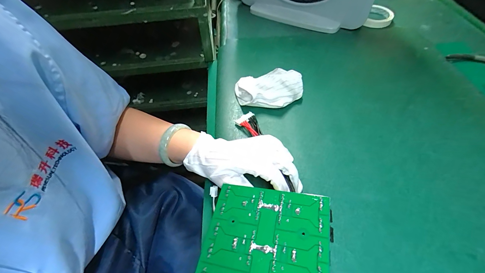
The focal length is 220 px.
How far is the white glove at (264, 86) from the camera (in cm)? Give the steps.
Opposite edges: (237, 99), (302, 82)
True size ≈ 13.2 cm
Size in pixels = √((302 - 237)² + (99 - 82)²) = 67 px
Depth = focal length · true size / size in pixels = 220 · 13.2 / 67 = 43.3 cm
